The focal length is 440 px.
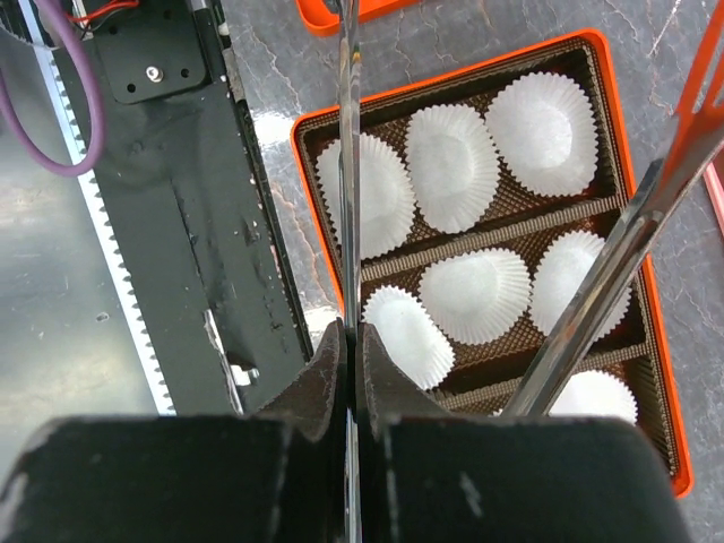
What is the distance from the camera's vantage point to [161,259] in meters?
0.338

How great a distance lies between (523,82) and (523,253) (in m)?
0.115

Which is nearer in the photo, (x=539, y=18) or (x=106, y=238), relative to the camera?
(x=539, y=18)

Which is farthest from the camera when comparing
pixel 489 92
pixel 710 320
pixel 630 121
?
pixel 710 320

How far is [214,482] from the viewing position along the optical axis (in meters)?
0.037

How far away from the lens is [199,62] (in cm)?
30.9

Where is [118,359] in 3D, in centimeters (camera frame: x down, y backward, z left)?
(6.9, -35.0, 19.3)

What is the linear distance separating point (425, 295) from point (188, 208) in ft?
0.617

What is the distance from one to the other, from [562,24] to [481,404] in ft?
0.910

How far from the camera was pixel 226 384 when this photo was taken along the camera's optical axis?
352mm

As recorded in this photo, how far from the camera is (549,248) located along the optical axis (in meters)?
0.307

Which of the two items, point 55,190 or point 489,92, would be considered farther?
point 55,190

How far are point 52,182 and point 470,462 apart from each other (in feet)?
1.272

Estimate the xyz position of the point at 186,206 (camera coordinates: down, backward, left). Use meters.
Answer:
(-0.050, -0.332, 0.131)

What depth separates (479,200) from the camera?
302 millimetres

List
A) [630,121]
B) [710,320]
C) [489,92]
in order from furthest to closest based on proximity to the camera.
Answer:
[710,320] > [630,121] > [489,92]

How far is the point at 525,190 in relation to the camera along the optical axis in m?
0.305

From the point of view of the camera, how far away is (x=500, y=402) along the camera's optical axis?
31.5cm

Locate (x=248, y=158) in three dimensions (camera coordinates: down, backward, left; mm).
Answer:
(-84, -328, 83)

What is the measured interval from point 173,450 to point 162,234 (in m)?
0.328

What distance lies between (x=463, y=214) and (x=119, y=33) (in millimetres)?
271

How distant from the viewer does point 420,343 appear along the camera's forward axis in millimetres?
313
